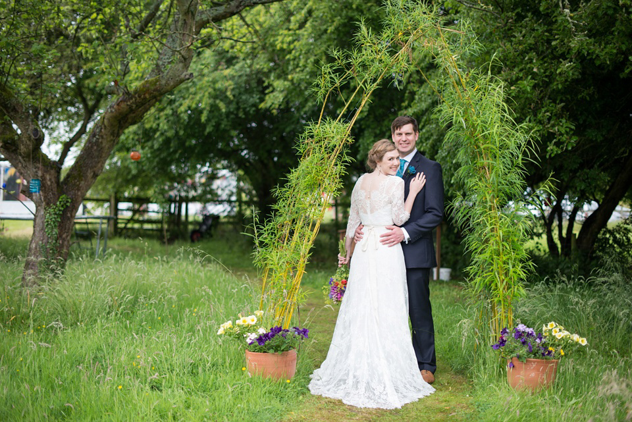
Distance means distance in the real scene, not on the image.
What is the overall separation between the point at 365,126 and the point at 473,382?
19.4 ft

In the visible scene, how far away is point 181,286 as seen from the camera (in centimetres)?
639

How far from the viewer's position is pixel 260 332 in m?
3.79

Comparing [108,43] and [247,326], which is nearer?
[247,326]

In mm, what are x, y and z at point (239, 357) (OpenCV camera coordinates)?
(-590, 1129, 4098)

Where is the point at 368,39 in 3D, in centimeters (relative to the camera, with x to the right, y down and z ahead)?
(42, -138, 429)

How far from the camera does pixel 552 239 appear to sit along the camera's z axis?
29.3 feet

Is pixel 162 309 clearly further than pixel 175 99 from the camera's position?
No

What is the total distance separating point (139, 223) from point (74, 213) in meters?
9.49

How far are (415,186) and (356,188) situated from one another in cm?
46

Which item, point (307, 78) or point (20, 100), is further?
point (307, 78)

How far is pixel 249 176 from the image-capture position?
45.5 ft

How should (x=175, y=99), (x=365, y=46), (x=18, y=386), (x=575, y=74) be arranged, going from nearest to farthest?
(x=18, y=386), (x=365, y=46), (x=575, y=74), (x=175, y=99)

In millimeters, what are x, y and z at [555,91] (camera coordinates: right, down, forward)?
(2563, -1280, 5691)

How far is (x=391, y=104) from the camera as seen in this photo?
373 inches

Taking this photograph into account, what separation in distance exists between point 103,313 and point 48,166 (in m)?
2.27

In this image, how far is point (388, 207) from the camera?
4.02m

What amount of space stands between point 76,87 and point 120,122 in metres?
5.10

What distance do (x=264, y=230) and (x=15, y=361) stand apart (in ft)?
6.83

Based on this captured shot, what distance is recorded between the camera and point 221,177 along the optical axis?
48.5 ft

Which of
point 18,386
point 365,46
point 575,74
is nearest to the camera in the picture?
point 18,386

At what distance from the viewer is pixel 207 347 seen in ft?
13.9

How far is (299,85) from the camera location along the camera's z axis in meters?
9.38
